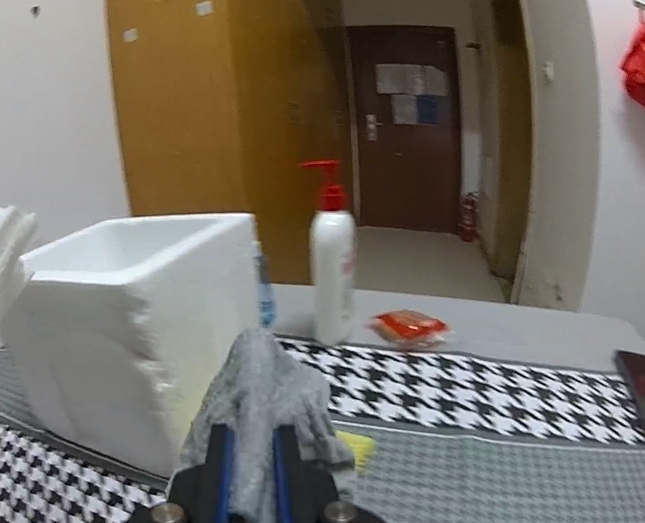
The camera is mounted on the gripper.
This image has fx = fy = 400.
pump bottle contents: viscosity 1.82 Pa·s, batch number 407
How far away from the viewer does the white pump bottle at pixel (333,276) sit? 0.402 m.
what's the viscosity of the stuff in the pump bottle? 1.82 Pa·s
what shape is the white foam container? boxy, with an open top
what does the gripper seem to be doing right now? holding a grey cloth
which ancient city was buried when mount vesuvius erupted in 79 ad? pompeii
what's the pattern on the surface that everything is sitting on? it's a table covering with black and white houndstooth bands and plain-looking grey areas.
